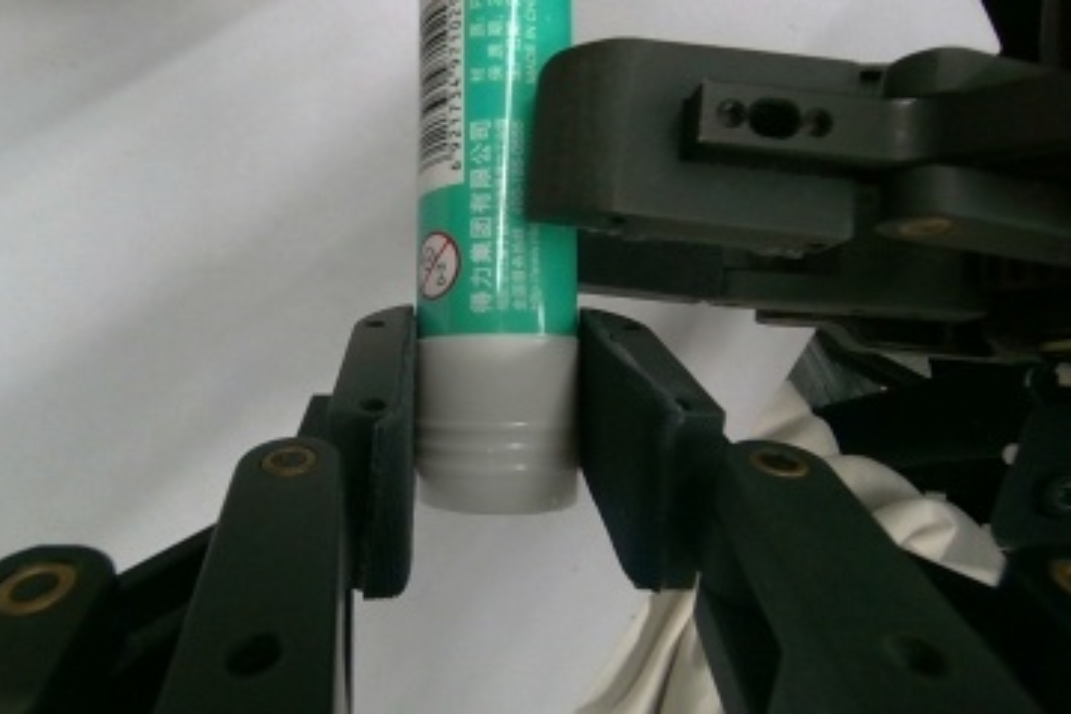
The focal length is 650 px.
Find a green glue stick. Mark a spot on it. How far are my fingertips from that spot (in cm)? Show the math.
Where the fingertips would meet: pixel (509, 368), depth ≈ 11.2 cm
Green glue stick: pixel (498, 316), depth ≈ 9.0 cm
Ahead = object depth − fingertip depth = 9.0 − 11.2 = -2.2 cm
Right of the fingertips ≈ -0.3 cm
Down from the fingertips ≈ -0.8 cm
Distance = √(ahead² + right² + down²) = √((-2.2)² + (-0.3)² + (-0.8)²) = 2.4 cm
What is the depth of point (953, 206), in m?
0.071
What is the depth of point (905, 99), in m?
0.072
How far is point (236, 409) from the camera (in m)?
0.156
